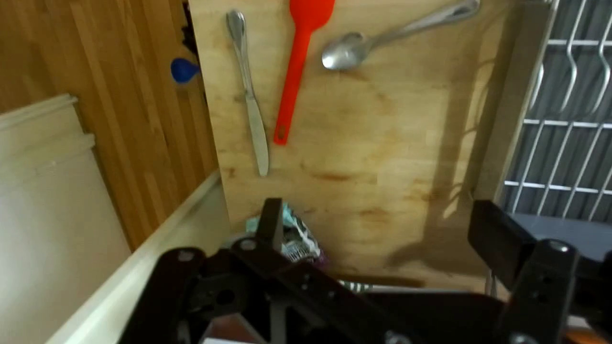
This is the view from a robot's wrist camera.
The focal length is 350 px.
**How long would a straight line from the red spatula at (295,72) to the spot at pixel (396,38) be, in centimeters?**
13.7 centimeters

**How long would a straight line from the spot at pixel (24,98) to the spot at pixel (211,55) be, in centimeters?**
175.9 centimeters

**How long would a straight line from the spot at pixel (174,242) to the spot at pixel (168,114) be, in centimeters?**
84.3 centimeters

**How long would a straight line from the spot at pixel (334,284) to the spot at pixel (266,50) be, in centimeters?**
44.6 centimeters

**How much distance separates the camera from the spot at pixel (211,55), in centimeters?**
50.2 centimeters

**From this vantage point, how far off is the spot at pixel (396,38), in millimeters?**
443 millimeters

